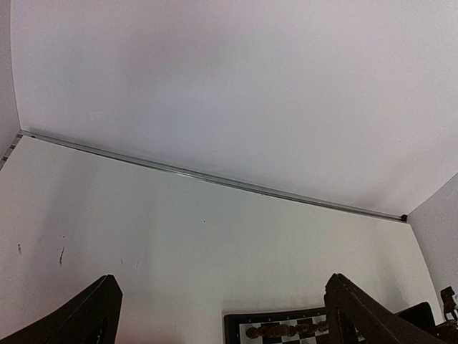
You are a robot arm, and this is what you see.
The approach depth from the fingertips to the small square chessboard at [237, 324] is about 0.10 metres.
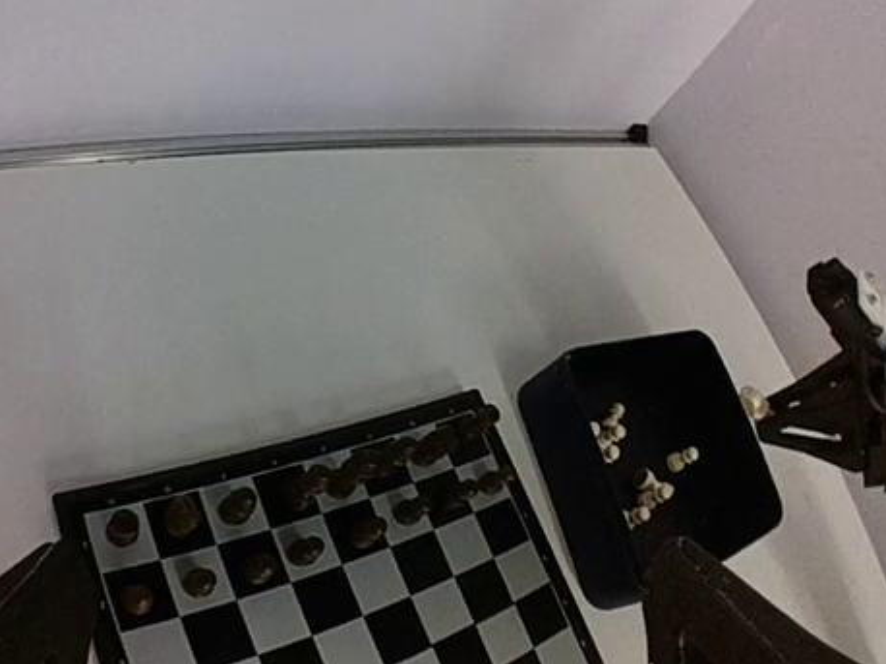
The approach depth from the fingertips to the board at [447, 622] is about 0.15 metres.
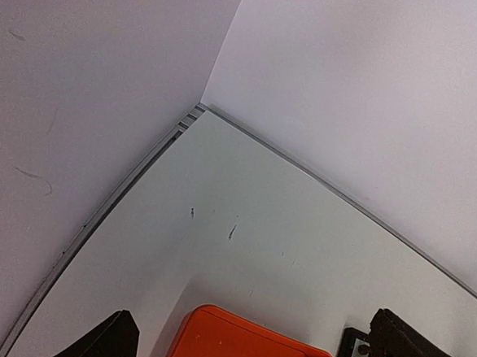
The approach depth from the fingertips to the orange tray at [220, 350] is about 0.12 metres.
